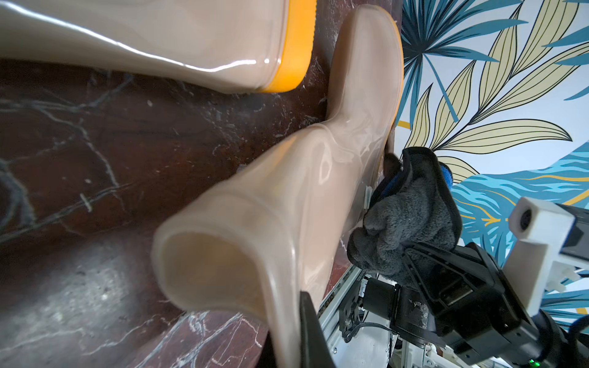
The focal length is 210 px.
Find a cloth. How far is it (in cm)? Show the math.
Pixel: (412, 212)
Opposite edges: (384, 276), (443, 165)
Span in the image = √((443 − 384)² + (276 − 165)²) = 126 px
Real span ≈ 13.4 cm
Depth = focal length × real span / span in the image = 210 × 13.4 / 126 = 22.3 cm
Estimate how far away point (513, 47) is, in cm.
45.8
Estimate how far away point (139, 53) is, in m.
0.087
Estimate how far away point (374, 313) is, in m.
0.417
